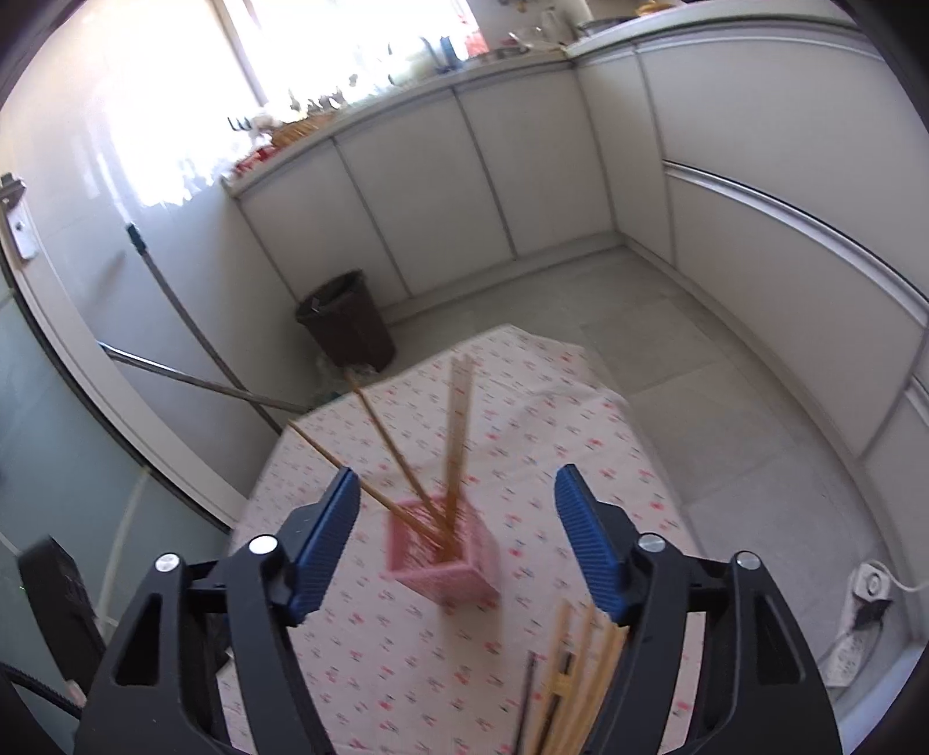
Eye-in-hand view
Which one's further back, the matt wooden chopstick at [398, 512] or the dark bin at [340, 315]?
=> The dark bin
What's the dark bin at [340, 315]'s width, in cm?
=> 21.4 cm
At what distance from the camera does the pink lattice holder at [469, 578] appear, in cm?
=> 26.2 cm
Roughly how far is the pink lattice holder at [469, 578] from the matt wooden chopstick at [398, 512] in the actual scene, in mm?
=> 83 mm
